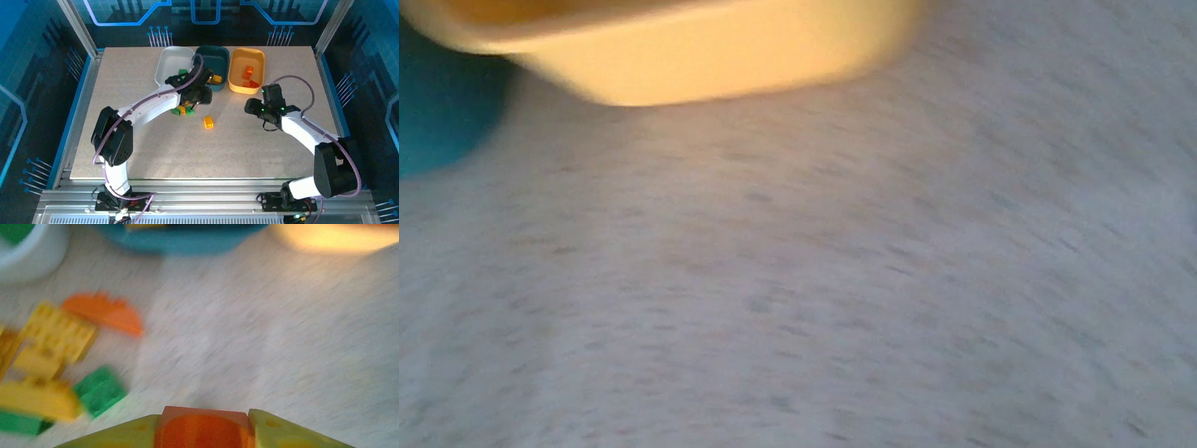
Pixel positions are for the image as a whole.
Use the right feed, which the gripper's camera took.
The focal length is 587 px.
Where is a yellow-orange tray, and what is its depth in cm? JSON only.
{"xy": [695, 51], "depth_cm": 15.8}
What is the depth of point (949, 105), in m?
0.179
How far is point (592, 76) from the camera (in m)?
0.176
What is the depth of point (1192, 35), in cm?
16.1
